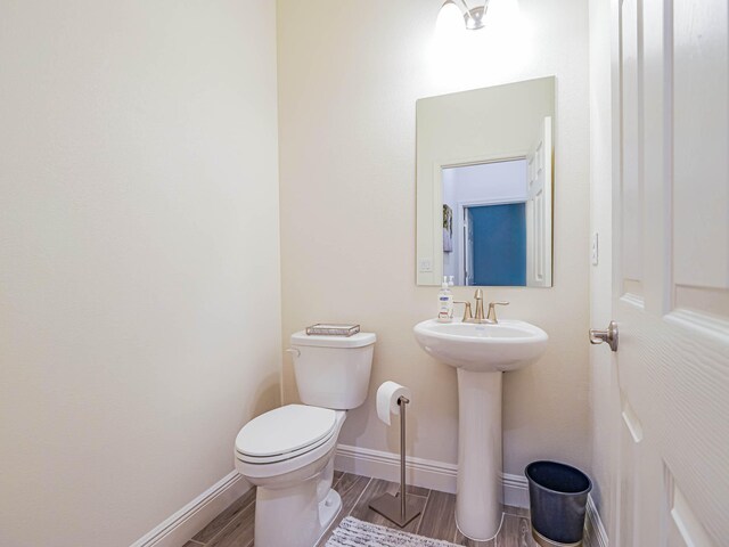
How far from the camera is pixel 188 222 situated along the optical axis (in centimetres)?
142

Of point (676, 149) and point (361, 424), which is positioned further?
point (361, 424)

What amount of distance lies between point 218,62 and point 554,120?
60.0 inches

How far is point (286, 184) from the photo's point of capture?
1.98m

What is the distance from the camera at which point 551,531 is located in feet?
4.13

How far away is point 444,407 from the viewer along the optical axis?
1.67 meters

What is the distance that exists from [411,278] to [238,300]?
865mm

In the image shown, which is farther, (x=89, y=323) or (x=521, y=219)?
(x=521, y=219)

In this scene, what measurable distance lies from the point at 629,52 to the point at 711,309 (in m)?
0.53

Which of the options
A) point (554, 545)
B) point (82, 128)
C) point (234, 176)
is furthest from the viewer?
point (234, 176)

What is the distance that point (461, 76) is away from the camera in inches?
63.9

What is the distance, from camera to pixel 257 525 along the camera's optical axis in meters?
1.28

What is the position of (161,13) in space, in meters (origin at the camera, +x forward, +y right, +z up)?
(1.30, -0.77, 0.99)

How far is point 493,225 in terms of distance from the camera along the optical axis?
160 centimetres

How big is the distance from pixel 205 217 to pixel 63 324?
66 cm

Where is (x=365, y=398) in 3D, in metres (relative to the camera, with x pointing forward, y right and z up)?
(1.74, 0.00, -0.63)

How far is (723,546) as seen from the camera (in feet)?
0.99

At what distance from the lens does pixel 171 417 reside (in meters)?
1.32

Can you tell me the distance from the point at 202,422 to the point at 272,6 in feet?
7.29

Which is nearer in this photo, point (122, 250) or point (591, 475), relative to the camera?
point (122, 250)

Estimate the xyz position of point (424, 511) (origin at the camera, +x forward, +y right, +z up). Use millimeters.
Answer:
(1514, 265, -1051)

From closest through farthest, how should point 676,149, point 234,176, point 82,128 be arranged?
point 676,149
point 82,128
point 234,176

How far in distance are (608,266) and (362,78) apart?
1457 millimetres
